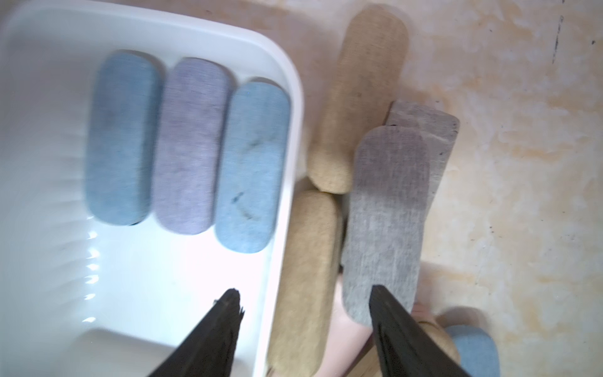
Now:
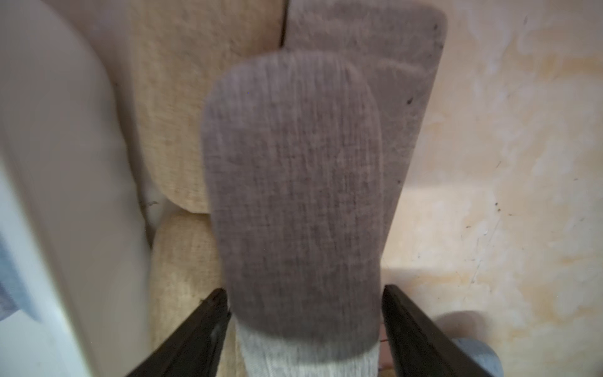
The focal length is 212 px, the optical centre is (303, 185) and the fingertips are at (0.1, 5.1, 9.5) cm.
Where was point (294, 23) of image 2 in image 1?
[393, 113]
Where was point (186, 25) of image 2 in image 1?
[351, 109]
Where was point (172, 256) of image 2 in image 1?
[307, 211]
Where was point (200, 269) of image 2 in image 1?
[325, 218]
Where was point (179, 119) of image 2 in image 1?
[336, 143]
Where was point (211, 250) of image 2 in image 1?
[332, 209]
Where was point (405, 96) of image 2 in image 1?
[439, 151]
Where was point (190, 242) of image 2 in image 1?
[320, 204]
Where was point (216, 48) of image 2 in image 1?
[361, 119]
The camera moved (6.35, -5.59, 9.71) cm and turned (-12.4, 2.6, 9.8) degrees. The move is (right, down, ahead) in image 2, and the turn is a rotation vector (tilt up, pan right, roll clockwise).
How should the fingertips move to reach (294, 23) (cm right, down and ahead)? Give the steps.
Same point in image 1: (393, 113)
Lens distortion: small
Corrected for the turn = (393, 113) rotated by (12.4, -2.6, -9.8) degrees = (372, 43)
Disparity in x = 372 - 294 = 78 px
Pixels from centre = 372 - 303 = 69 px
Depth = (focal length * move right - pixels from centre * move ahead) / disparity = (212 * 6.35 - 69 * 9.71) / 78 = (1346.2 - 669.99) / 78 = 676.21 / 78 = 8.7 cm
Right of the camera ~ -0.4 cm
Down from the camera ~ -6.3 cm
From the fingertips = (right, down, depth) - fingertips = (-0.4, -6.3, 8.7) - (0.1, 5.1, 9.5) = (-0.5, -11.4, -0.8) cm
Between the fingers? no
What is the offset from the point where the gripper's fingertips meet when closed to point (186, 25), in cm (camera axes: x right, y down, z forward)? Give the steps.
Same point in image 1: (351, 109)
Lens distortion: small
Corrected for the turn = (351, 109) rotated by (12.4, -2.6, -9.8) degrees = (327, 46)
Disparity in x = 327 - 186 = 141 px
Pixels from centre = 327 - 303 = 24 px
Depth = (focal length * move right - pixels from centre * move ahead) / disparity = (212 * 6.35 - 24 * 9.71) / 141 = (1346.2 - 233.04) / 141 = 1113.16 / 141 = 7.9 cm
Right of the camera ~ -4.4 cm
Down from the camera ~ -5.6 cm
From the fingertips = (right, down, depth) - fingertips = (-4.4, -5.6, 7.9) - (0.1, 5.1, 9.5) = (-4.5, -10.7, -1.6) cm
Between the fingers? no
